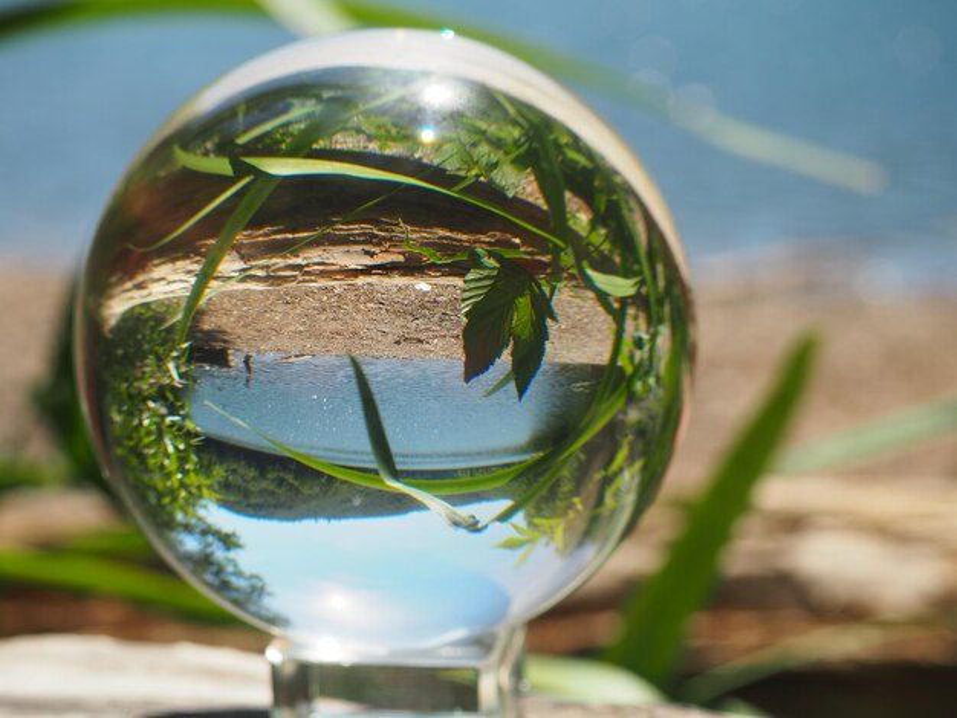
[INFO] depth at the glass sphere near (386,342): 21.4cm
[INFO] the glass sphere near (386,342) width estimate: 7.3cm
